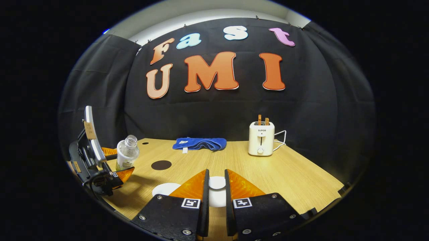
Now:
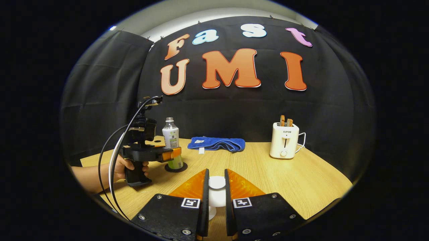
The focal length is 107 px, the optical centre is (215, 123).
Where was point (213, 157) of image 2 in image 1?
[195, 156]
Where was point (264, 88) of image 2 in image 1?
[242, 89]
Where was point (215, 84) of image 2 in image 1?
[195, 87]
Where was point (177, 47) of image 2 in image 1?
[162, 52]
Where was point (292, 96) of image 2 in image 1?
[270, 96]
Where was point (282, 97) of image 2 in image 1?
[260, 97]
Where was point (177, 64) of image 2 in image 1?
[162, 69]
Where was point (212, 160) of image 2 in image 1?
[194, 158]
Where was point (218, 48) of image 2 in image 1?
[200, 52]
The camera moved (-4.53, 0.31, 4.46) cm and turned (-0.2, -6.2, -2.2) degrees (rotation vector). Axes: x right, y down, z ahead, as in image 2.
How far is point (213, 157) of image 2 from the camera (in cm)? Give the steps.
In image 1: (195, 156)
Lens distortion: too large to triangulate
Depth ≈ 49.3 cm
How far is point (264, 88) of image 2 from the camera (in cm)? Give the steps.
In image 1: (242, 89)
Lens distortion: too large to triangulate
Depth ≈ 54.3 cm
